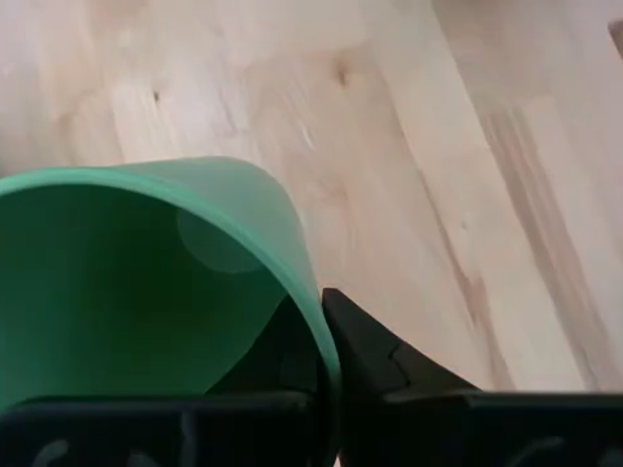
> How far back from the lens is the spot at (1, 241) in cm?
8.9 centimeters
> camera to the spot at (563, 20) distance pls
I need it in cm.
28.4 centimeters
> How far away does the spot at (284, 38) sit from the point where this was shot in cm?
29.3 centimeters
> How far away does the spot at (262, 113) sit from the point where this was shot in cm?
28.7 centimeters
